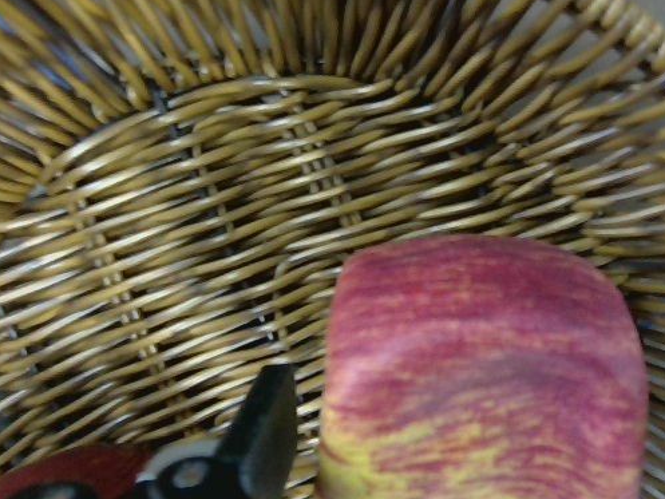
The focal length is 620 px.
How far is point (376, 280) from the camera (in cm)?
11.6
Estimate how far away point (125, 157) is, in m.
0.151
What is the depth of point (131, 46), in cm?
14.2
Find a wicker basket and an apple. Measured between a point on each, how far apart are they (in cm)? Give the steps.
Wicker basket: pixel (257, 79), depth ≈ 15.1 cm
Apple: pixel (486, 365), depth ≈ 10.5 cm
Difference in the image plane ≈ 7.6 cm
Depth difference = 15.1 − 10.5 = 4.6 cm
Distance = √(difference in the image plane² + depth difference²) = √(7.6² + 4.6²) = 8.9 cm
